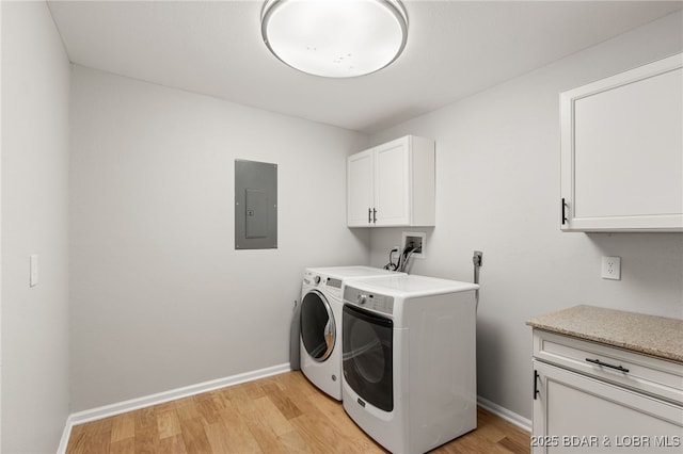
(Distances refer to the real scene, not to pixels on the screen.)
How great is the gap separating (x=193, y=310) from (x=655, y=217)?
9.01ft

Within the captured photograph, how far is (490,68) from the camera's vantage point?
6.70 feet

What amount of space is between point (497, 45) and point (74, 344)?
312cm

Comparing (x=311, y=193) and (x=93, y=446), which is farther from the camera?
(x=311, y=193)

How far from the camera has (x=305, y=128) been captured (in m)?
3.02

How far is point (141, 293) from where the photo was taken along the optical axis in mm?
2260

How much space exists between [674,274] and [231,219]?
2705mm

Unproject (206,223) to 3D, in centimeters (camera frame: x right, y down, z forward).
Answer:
(-104, -3, 250)

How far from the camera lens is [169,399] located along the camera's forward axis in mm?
2340

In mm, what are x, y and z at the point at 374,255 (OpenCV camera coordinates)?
(342, 297, 3396)

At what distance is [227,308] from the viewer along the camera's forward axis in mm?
2590

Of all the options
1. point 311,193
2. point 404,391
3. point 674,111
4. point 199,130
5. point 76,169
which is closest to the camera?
point 674,111

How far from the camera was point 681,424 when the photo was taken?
109cm

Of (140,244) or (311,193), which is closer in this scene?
(140,244)

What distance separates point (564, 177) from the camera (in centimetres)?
160

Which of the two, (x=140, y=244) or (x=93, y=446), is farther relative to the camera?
(x=140, y=244)

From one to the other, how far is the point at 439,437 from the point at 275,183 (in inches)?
86.0

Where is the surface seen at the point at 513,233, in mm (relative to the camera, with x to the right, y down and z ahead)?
(1143, 46, 2143)

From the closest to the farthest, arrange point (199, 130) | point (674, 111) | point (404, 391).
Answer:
point (674, 111)
point (404, 391)
point (199, 130)

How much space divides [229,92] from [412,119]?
1.56 meters

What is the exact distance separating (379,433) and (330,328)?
29.5 inches

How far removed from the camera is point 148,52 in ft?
6.24

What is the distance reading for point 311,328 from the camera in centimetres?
265
